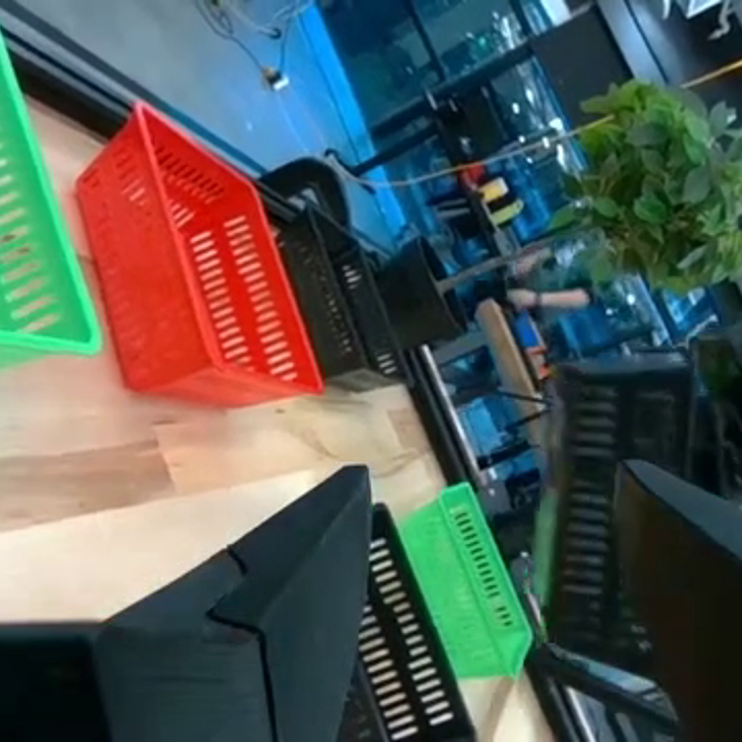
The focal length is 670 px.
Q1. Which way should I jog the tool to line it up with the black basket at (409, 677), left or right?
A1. left

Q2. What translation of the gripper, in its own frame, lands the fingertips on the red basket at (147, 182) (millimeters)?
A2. left by 151 mm, up by 34 mm and forward by 244 mm

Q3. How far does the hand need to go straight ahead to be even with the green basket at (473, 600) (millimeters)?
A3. roughly 335 mm

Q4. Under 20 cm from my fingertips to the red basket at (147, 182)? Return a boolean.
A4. false

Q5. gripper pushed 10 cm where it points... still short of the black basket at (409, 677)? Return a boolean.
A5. true

